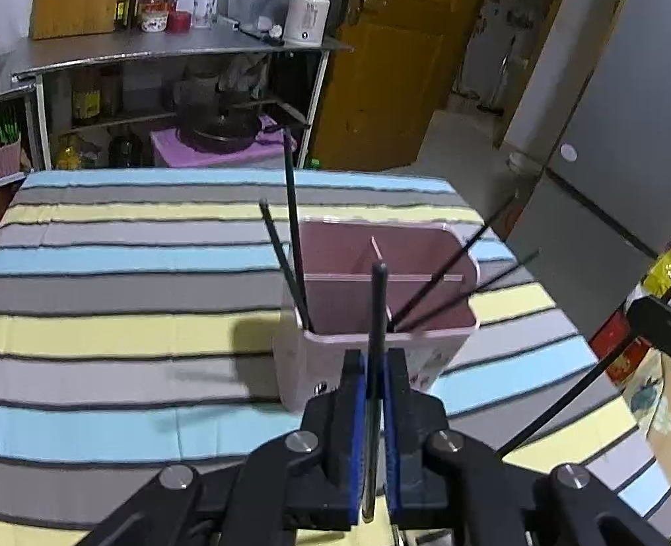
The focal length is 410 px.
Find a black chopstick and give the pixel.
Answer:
(377, 331)

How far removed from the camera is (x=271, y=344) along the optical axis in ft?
1.268

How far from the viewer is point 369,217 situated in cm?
58.6

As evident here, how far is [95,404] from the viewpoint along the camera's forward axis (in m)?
0.291

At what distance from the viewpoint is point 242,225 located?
0.504 meters

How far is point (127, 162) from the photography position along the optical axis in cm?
143.5

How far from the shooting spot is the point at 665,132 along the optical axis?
82.1cm

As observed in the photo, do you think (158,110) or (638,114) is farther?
(158,110)

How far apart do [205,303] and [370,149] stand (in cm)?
178.7

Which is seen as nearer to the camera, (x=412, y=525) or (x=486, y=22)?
(x=412, y=525)

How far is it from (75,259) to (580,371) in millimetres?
609

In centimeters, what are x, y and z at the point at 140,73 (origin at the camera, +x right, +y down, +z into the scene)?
(-73.7, -72.0, 124.5)

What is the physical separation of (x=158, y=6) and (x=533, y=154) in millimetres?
2766

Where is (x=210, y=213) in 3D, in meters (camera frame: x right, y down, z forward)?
(-0.165, -0.077, 0.513)

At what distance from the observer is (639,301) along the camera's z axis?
0.492 ft

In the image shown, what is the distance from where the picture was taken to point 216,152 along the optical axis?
1.365 metres

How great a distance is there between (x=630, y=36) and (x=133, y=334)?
1.350 meters

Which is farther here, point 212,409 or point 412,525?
point 212,409
